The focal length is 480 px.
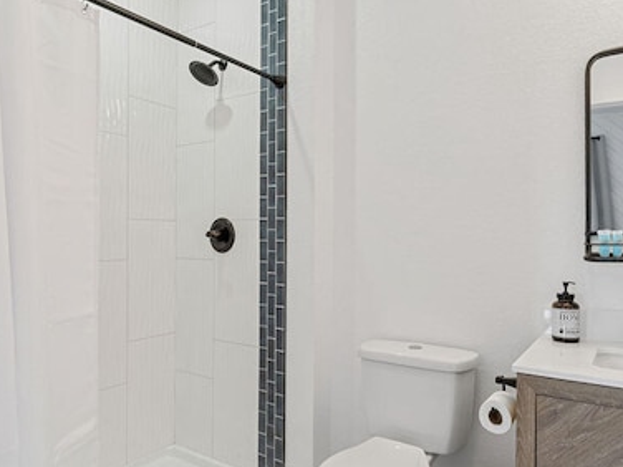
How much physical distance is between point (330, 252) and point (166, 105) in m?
1.17

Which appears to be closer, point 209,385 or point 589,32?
point 589,32

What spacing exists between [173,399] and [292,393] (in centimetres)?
79

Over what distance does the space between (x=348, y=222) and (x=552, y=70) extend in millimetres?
982

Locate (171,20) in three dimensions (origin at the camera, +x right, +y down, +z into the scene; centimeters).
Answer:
(-72, -109, 259)

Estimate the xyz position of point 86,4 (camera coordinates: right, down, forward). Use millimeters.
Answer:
(-603, -615, 1369)

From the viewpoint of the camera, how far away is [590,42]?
1629 millimetres

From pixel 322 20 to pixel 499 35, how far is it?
75cm

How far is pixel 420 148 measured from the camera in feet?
6.48

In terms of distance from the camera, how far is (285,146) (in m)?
2.16

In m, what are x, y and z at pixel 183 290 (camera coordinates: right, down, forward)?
(-0.67, 0.31, 2.51)

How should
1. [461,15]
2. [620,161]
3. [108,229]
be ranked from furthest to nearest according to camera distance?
[108,229], [461,15], [620,161]

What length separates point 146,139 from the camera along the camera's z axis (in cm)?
243

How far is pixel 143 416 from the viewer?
2355 mm

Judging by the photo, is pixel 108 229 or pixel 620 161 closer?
pixel 620 161

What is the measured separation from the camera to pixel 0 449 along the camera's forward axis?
106 centimetres

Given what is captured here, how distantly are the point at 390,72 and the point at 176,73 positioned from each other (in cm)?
115

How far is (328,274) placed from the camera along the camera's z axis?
211cm

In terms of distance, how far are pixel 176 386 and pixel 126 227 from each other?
87cm

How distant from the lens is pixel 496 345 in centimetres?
176

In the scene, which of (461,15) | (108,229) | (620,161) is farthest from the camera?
(108,229)

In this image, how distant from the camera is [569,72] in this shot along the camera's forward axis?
1.66m

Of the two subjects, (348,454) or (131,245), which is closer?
(348,454)
